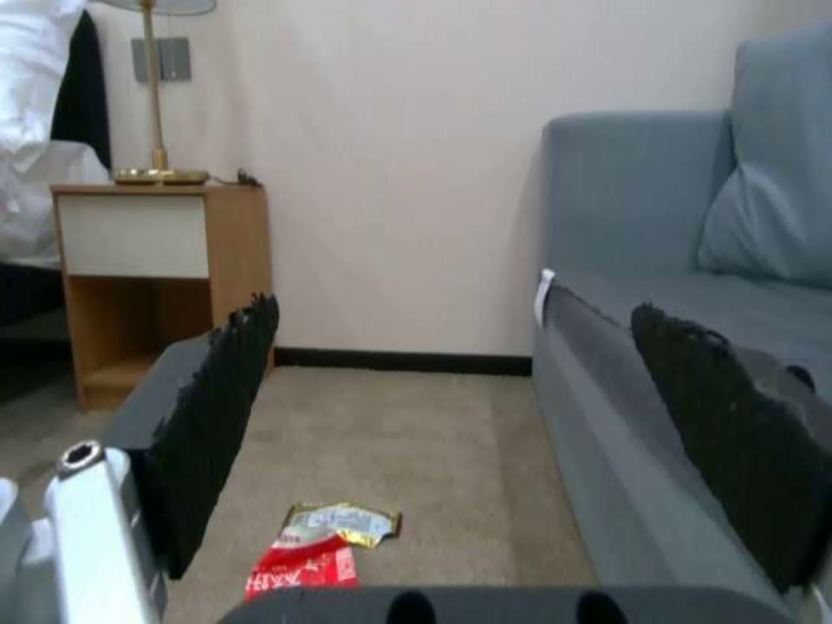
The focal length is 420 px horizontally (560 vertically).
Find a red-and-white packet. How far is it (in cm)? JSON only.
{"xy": [308, 557], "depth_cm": 63.5}
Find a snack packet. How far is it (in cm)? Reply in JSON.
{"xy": [362, 527], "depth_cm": 73.7}
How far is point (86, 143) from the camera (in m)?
1.26
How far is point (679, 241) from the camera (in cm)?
105.0
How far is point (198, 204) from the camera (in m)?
0.99
